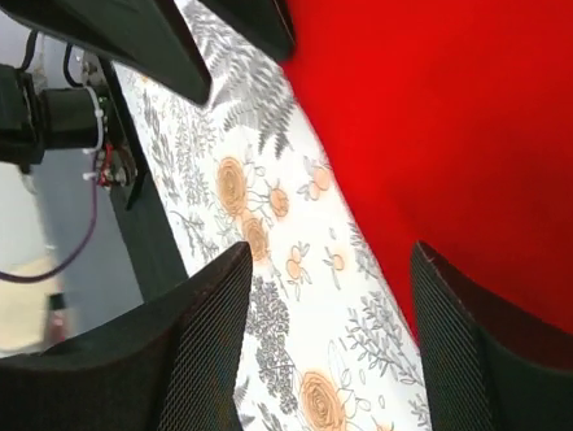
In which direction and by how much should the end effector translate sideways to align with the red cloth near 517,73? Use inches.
2.1 in to the right

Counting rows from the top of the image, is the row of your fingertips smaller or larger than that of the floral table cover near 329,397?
smaller

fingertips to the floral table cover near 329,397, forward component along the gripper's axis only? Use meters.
0.008 m

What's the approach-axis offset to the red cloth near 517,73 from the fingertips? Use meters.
0.037 m

